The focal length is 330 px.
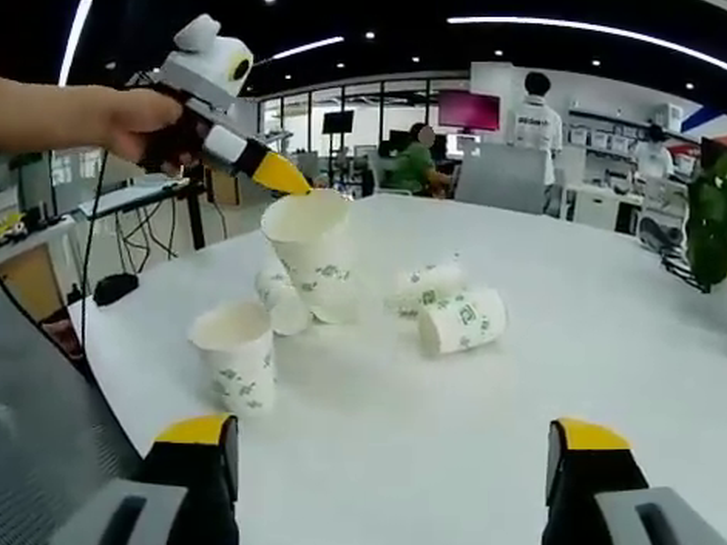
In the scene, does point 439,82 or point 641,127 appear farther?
point 439,82

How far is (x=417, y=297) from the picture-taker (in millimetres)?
391

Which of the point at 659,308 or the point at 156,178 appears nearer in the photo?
the point at 659,308

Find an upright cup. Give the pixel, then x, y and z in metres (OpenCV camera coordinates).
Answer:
[236, 354], at (-0.097, 0.062, 0.230)

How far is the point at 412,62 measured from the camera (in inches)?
183.54

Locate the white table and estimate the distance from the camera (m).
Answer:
(636, 379), 0.254 m

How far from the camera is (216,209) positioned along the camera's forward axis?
441.3 cm

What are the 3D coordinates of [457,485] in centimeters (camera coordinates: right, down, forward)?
(6.3, 15.2, 18.8)

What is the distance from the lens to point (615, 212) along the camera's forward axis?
2093mm

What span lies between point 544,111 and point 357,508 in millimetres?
2537

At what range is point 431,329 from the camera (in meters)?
0.323

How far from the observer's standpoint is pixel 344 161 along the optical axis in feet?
16.069

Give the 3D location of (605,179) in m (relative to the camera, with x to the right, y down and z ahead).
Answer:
(3.499, -1.352, 3.627)

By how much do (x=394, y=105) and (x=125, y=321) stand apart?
557.1 centimetres

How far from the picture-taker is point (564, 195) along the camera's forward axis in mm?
2267

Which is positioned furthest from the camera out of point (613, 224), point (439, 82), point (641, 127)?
point (439, 82)

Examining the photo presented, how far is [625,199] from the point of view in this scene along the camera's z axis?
206.5 centimetres

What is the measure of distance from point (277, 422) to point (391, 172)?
2559mm

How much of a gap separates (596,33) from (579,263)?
14.206ft
